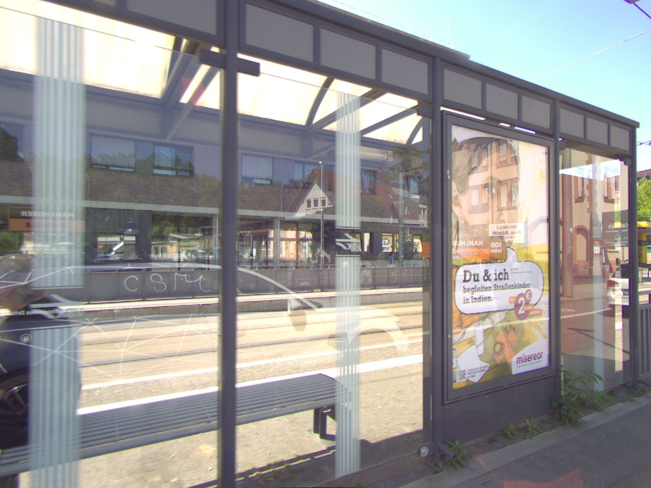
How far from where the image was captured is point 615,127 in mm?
3981

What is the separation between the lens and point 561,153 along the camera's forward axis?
15.2ft

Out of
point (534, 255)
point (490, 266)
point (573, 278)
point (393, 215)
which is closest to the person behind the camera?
point (490, 266)

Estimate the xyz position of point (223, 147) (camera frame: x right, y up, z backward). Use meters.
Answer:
(-0.47, 0.42, -1.84)

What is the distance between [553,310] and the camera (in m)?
3.28

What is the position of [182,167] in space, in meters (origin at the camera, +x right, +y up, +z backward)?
(-7.92, 4.06, -22.12)

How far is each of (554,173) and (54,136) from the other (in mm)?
3622

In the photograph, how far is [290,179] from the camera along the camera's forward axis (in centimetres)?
2501

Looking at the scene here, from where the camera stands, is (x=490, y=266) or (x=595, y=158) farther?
(x=595, y=158)

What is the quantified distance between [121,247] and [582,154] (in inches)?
821

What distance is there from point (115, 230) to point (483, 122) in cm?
2108

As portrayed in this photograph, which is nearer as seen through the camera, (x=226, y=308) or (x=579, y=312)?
(x=579, y=312)

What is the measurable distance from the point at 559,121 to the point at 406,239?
2665 centimetres

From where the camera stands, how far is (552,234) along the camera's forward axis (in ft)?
10.9

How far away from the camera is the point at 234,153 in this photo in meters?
2.01

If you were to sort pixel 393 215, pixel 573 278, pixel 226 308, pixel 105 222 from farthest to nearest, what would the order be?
pixel 393 215
pixel 105 222
pixel 226 308
pixel 573 278

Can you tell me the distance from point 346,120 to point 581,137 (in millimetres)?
2558

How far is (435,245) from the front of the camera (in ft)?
8.55

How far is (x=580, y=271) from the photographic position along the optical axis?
145 inches

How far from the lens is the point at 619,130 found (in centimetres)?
397

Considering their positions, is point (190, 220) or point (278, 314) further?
point (190, 220)

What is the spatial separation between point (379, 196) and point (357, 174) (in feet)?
86.9

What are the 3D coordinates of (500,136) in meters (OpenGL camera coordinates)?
(1.30, 0.77, -3.00)
